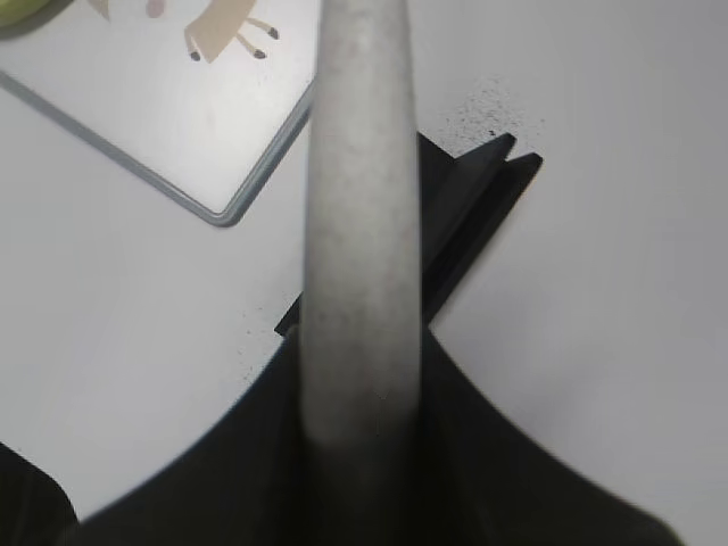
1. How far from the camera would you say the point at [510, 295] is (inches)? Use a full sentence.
The camera is separated from the point at [510, 295] by 14.4 in.
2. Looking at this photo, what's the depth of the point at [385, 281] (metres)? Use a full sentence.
In camera coordinates, the point at [385, 281] has a depth of 0.082 m.
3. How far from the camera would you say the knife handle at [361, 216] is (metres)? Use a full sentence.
Looking through the camera, the knife handle at [361, 216] is about 0.082 m away.
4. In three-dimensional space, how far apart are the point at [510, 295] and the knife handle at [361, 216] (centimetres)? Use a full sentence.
The 3D distance between the point at [510, 295] and the knife handle at [361, 216] comes to 30.1 cm.
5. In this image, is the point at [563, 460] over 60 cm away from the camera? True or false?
false
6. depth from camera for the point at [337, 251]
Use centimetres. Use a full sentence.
The point at [337, 251] is at a depth of 8.2 cm.
